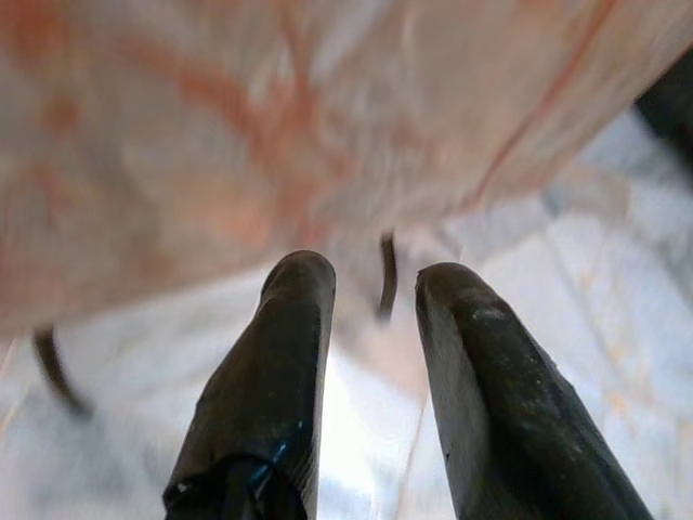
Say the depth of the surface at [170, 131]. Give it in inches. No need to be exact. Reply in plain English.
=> Somewhere near 9 inches.
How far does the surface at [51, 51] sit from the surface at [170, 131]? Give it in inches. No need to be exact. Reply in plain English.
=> About 3 inches.
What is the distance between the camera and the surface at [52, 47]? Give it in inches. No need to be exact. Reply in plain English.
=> The surface at [52, 47] sits about 7 inches away.
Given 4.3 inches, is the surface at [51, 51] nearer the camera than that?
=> no
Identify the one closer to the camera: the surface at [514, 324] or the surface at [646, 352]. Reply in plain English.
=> The surface at [514, 324], by the look of it.
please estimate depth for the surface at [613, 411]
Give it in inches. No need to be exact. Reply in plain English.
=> It's about 32 inches away.
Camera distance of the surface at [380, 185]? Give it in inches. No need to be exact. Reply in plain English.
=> Close to 16 inches.
